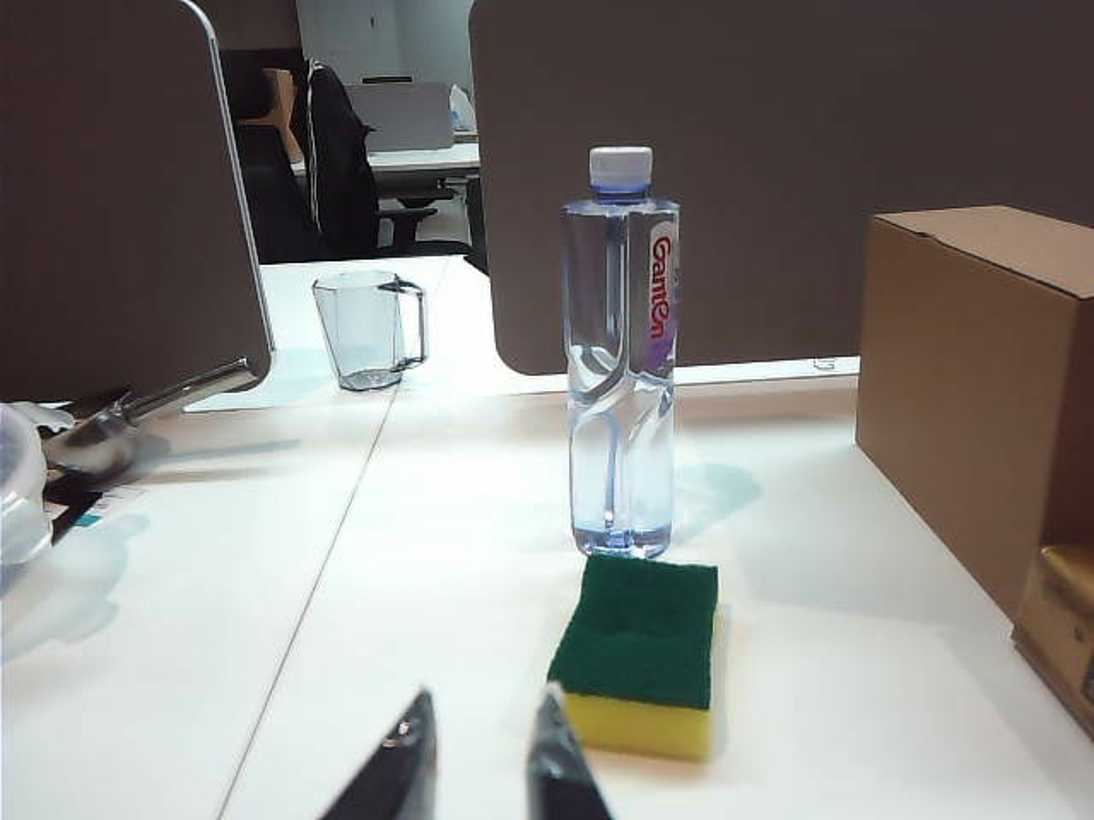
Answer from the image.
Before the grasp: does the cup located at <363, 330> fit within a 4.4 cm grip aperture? nope
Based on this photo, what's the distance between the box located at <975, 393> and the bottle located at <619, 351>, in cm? ~19.0 cm
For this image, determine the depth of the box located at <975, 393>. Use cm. That's 41.5 cm.
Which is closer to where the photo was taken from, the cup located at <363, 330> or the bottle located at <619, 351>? The bottle.
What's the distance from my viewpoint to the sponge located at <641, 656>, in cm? I'd estimate 34.5 cm.
